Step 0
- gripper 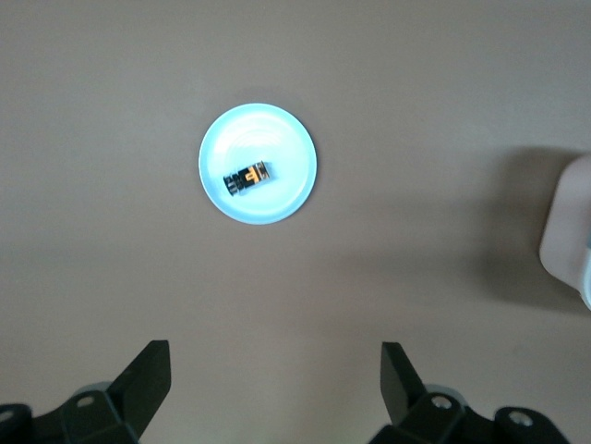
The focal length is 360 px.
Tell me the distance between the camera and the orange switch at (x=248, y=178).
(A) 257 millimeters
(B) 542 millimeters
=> (B) 542 millimeters
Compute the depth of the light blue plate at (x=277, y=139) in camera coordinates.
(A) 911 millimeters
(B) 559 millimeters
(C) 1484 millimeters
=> (B) 559 millimeters
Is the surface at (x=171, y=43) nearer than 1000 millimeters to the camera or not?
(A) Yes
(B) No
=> (A) Yes
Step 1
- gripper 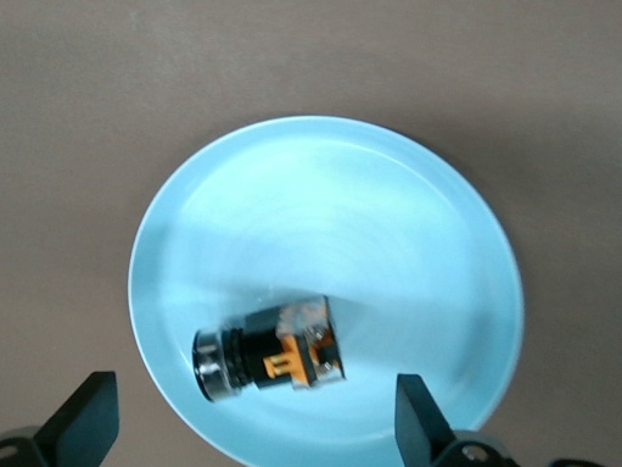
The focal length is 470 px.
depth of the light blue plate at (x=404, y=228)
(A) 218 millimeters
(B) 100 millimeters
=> (A) 218 millimeters
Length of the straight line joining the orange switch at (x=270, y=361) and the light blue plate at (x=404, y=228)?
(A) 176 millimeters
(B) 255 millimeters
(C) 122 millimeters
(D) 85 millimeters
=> (D) 85 millimeters
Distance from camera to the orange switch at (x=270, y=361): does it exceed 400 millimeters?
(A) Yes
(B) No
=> (B) No
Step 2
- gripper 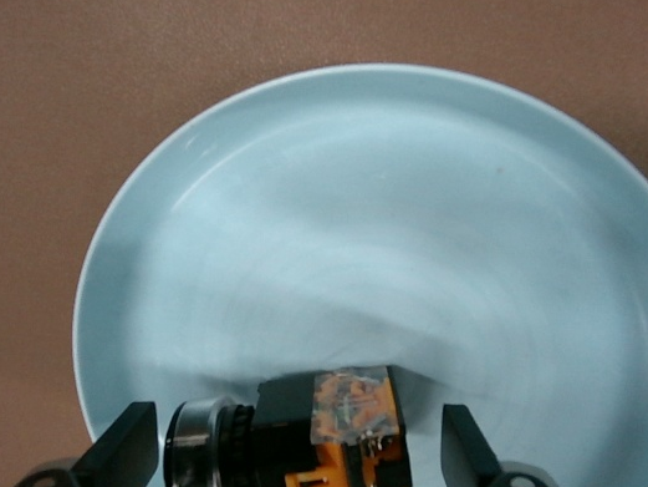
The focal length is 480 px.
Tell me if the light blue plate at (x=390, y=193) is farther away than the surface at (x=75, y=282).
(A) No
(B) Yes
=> (A) No
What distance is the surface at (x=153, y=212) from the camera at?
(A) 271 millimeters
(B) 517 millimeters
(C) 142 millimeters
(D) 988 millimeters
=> (C) 142 millimeters
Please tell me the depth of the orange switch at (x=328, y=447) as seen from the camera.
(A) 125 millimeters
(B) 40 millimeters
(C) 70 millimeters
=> (A) 125 millimeters
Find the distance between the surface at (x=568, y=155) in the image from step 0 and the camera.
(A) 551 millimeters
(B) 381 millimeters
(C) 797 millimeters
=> (A) 551 millimeters
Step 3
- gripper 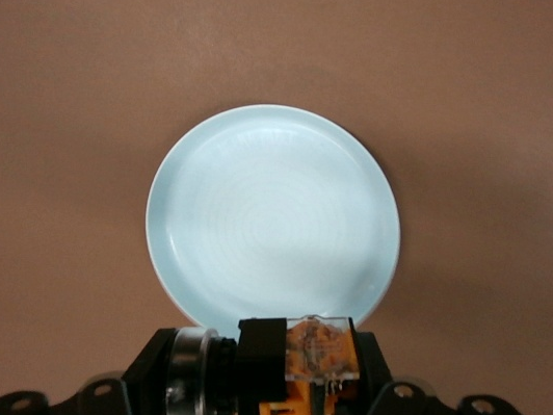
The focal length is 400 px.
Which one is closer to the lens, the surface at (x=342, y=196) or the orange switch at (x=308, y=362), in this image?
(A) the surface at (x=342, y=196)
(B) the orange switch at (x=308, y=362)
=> (B) the orange switch at (x=308, y=362)
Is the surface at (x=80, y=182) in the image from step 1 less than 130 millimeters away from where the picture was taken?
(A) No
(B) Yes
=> (A) No
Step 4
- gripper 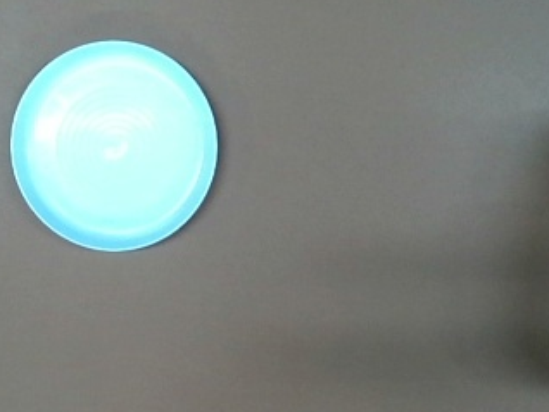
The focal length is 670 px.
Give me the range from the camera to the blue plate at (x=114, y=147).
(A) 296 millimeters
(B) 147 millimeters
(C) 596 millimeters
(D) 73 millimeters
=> (C) 596 millimeters
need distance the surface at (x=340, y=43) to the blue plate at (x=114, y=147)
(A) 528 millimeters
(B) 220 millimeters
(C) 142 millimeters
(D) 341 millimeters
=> (B) 220 millimeters
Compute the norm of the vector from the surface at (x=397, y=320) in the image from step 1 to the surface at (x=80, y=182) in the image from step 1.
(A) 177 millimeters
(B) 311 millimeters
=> (A) 177 millimeters
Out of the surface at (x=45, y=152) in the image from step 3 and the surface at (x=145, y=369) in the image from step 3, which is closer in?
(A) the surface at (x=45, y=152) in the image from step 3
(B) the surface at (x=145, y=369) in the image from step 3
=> (B) the surface at (x=145, y=369) in the image from step 3
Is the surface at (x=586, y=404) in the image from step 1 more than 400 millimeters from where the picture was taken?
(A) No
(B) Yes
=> (A) No
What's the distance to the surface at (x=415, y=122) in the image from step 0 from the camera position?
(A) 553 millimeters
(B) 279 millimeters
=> (A) 553 millimeters
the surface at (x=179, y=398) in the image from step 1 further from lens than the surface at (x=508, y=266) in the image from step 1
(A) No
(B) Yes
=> (B) Yes
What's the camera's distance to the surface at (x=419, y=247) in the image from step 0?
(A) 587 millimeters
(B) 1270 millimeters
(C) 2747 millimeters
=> (A) 587 millimeters
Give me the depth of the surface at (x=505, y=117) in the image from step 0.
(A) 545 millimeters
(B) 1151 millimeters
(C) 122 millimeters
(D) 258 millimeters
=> (A) 545 millimeters
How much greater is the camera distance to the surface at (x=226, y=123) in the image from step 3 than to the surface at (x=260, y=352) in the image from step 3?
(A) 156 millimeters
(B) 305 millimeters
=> (A) 156 millimeters
